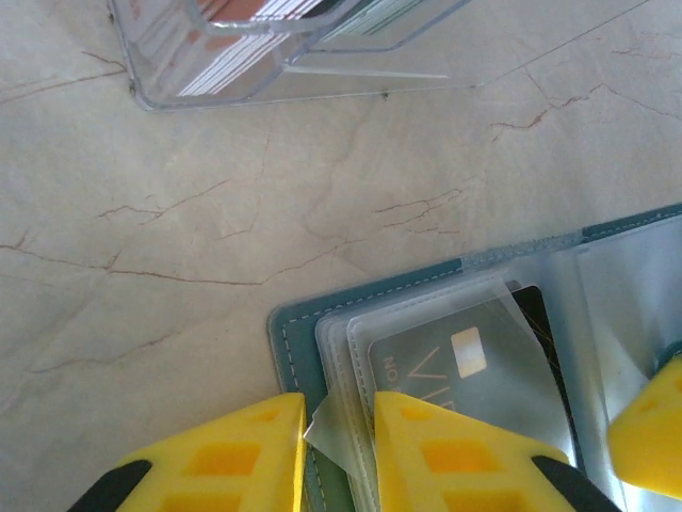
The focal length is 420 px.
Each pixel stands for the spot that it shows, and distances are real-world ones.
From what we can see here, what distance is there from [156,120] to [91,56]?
16 millimetres

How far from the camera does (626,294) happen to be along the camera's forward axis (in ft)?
0.447

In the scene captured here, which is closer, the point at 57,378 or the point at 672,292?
the point at 57,378

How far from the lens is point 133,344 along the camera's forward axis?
0.081 metres

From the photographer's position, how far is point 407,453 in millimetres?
64

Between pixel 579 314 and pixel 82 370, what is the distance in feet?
0.426

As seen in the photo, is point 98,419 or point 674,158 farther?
point 674,158

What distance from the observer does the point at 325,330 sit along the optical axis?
96 millimetres

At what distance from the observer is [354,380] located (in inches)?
3.75

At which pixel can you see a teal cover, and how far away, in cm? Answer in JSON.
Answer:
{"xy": [293, 341], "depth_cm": 9.6}

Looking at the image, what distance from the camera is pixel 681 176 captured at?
189mm

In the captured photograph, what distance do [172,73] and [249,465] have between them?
0.077m

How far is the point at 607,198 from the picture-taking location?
0.528 ft

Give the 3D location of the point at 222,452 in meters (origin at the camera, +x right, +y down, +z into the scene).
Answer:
(-0.019, 0.033, 0.070)

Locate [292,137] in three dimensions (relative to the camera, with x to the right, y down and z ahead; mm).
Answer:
(-10, -29, 99)

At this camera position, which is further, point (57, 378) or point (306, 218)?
point (306, 218)

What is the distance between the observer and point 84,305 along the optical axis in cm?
7.8

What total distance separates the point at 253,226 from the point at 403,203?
43 millimetres
